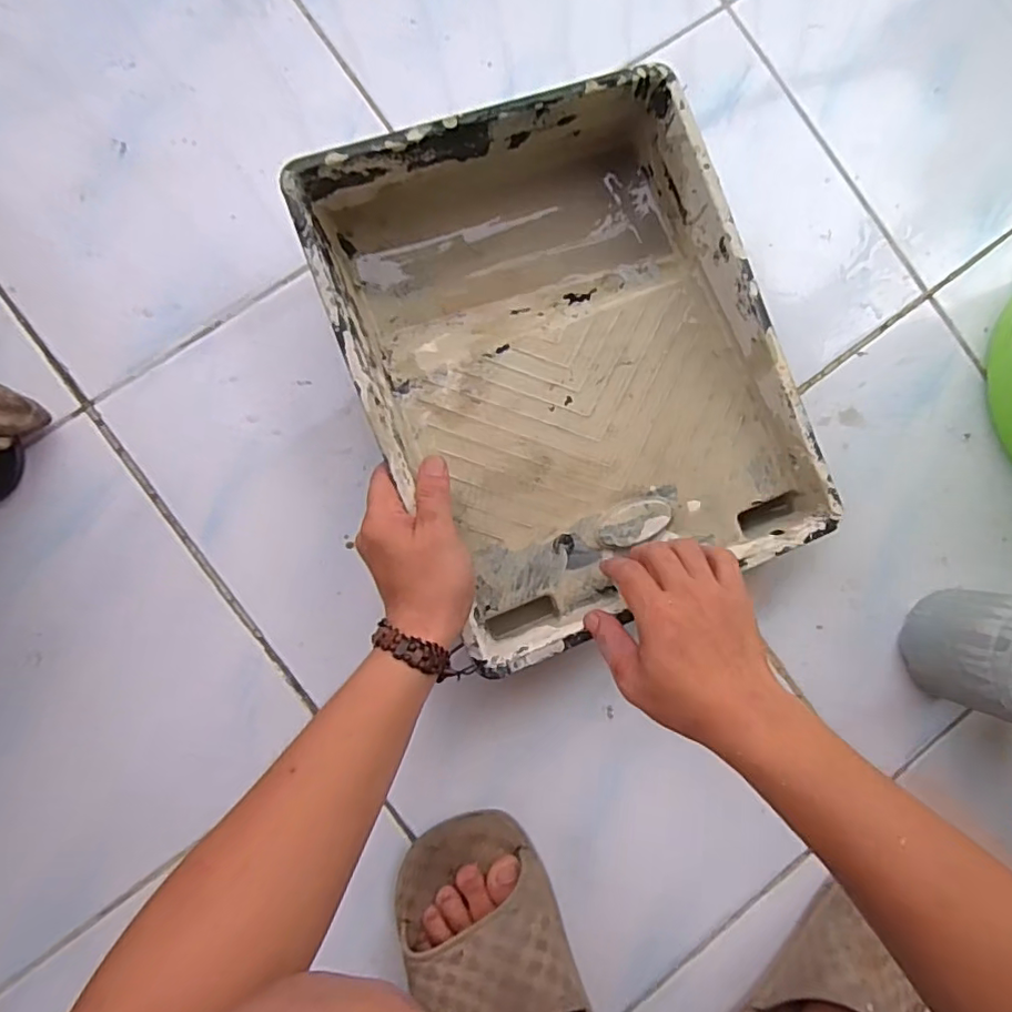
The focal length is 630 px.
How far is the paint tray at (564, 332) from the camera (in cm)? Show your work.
Opposite edges: (382, 134), (576, 646)
True span ≈ 40.0 cm
Apparent span = √((576 − 382)² + (646 − 134)²) = 548 px
Depth = focal length × true span ÷ apparent span = 630 × 40.0 ÷ 548 = 46.0 cm
